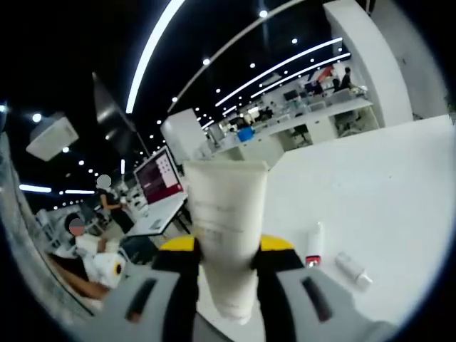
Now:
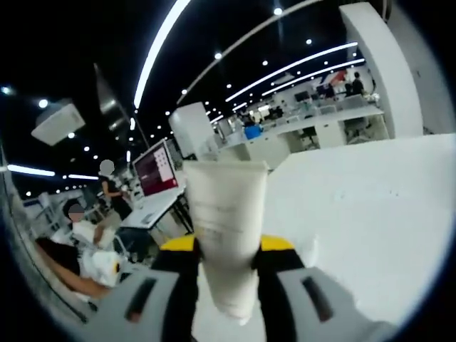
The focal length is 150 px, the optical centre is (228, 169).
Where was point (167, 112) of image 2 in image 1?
[159, 121]
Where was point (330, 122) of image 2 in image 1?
[321, 118]
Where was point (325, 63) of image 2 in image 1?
[312, 60]
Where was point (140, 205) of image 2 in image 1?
[145, 213]
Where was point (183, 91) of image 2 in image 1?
[173, 99]
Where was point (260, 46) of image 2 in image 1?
[247, 49]
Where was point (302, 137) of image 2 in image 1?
[294, 135]
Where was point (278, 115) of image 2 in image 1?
[268, 116]
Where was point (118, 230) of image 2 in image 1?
[122, 241]
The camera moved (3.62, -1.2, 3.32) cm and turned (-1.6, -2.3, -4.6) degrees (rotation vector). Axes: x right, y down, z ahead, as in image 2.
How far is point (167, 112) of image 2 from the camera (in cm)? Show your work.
Same point in image 1: (159, 121)
Lens distortion: too large to triangulate
Depth ≈ 481.5 cm
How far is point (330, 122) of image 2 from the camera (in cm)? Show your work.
Same point in image 1: (321, 118)
Lens distortion: too large to triangulate
Depth ≈ 174.4 cm
